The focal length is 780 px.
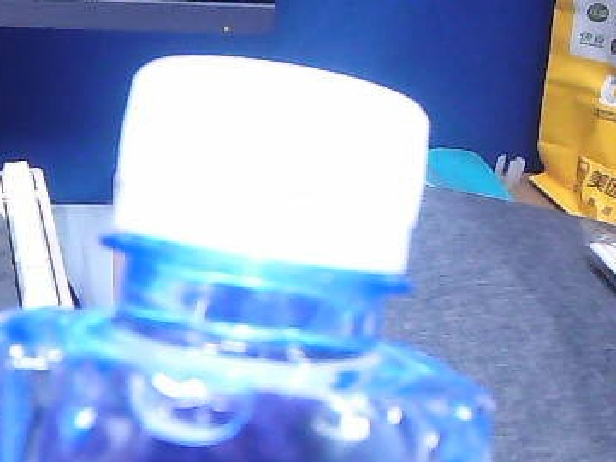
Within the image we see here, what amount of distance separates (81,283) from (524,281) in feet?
0.918

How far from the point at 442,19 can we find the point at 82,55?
259 millimetres

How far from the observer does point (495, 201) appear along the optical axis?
0.445 m

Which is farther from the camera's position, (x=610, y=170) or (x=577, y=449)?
(x=610, y=170)

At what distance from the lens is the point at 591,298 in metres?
0.371

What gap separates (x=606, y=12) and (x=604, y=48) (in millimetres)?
25

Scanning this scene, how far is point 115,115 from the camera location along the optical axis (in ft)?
1.811

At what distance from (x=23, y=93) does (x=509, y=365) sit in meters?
0.373

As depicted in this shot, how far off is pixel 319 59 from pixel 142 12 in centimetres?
19.5

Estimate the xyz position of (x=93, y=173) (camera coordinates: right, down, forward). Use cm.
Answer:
(-16.0, -4.3, 57.3)

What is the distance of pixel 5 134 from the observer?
53.6cm

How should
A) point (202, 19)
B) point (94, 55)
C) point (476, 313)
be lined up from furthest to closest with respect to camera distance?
point (94, 55)
point (202, 19)
point (476, 313)

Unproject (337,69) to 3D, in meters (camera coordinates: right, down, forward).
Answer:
(0.022, -0.120, 0.579)

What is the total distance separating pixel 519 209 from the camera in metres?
0.445

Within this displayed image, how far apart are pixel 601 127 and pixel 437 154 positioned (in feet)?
0.396

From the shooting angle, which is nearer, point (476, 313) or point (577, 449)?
point (577, 449)

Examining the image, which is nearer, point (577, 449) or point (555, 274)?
point (577, 449)

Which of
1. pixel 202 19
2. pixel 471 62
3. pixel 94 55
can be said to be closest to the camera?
pixel 202 19

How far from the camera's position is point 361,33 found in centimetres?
57.0

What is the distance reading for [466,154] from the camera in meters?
0.633

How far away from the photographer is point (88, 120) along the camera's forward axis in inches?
21.56

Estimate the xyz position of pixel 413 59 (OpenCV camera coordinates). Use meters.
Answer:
(0.079, -0.129, 0.591)

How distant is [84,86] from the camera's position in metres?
0.533
